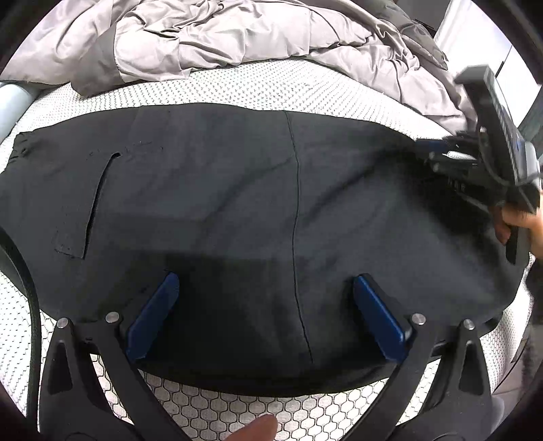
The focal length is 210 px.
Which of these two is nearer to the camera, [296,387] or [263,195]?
[296,387]

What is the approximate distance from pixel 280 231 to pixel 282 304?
48 mm

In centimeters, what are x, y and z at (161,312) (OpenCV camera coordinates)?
(-5.2, 4.5, 8.9)

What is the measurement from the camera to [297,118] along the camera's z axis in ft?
0.626

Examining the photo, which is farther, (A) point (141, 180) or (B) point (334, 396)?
(A) point (141, 180)

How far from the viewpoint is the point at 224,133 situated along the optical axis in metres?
0.172

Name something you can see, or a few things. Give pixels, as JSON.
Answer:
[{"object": "rumpled grey duvet", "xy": [238, 34]}, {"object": "mattress", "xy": [272, 85]}, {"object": "pale blue bolster", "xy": [10, 102]}]

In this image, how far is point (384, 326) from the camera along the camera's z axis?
0.076 meters

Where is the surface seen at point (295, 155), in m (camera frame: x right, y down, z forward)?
(0.025, -0.057, 0.171)

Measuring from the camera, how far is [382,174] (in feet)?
0.572

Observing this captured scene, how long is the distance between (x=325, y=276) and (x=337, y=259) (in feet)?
0.049

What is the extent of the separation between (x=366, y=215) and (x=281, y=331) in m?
0.107

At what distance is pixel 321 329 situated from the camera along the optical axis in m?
0.114

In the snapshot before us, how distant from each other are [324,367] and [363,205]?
12.3cm

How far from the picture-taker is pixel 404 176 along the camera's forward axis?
0.178 metres

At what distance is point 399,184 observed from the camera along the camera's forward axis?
0.565 feet

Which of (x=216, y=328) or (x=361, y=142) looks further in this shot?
(x=361, y=142)

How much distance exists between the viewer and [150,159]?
0.502 ft
